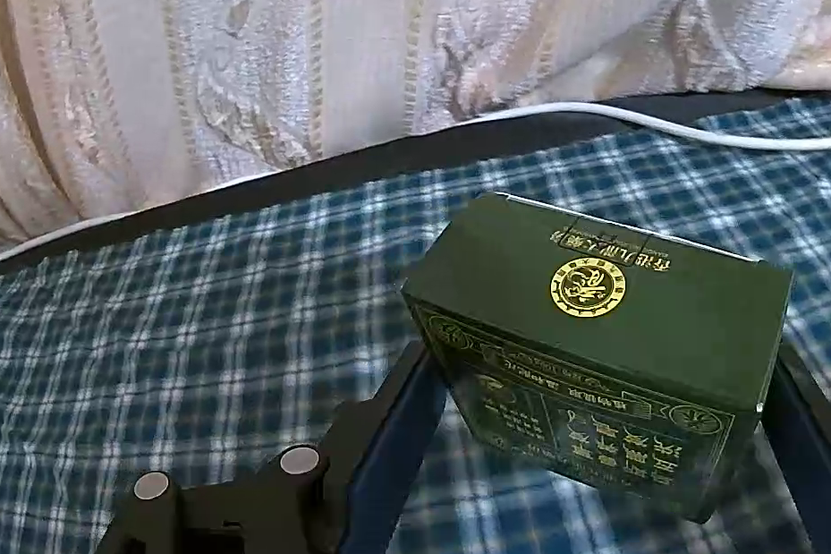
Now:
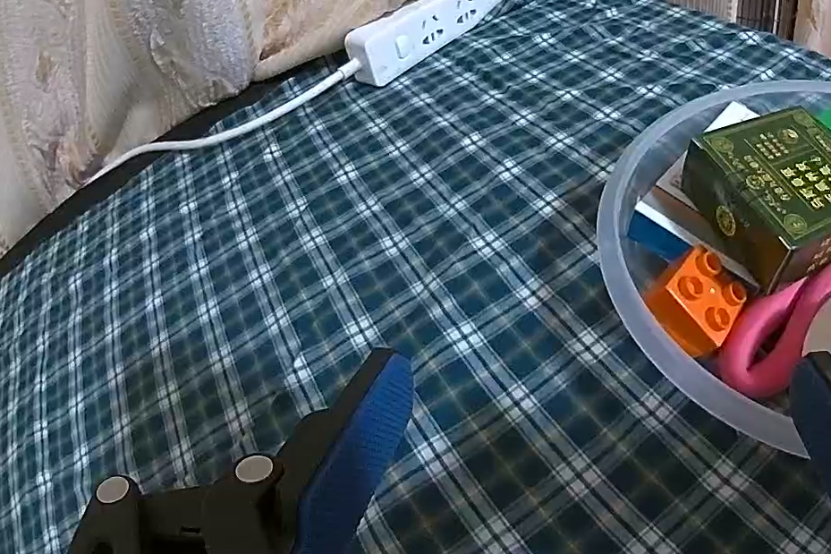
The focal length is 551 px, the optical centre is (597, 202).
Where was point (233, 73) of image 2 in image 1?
[757, 70]
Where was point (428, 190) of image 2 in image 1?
out of view
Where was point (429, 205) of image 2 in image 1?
out of view
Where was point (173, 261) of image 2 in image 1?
hidden
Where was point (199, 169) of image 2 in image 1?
[707, 170]
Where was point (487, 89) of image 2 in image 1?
out of view
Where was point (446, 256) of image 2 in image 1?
out of view
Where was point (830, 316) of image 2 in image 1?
out of view
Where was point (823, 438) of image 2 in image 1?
on the gripper
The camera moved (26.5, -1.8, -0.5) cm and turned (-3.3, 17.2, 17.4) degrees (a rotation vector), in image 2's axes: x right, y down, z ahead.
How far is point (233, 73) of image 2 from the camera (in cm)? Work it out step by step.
In image 1: (757, 70)
Lens distortion: too large to triangulate
Depth by eye ≈ 37.4 cm
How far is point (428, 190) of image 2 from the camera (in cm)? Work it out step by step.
In image 1: out of view, so can't triangulate
Depth by eye ≈ 30.5 cm
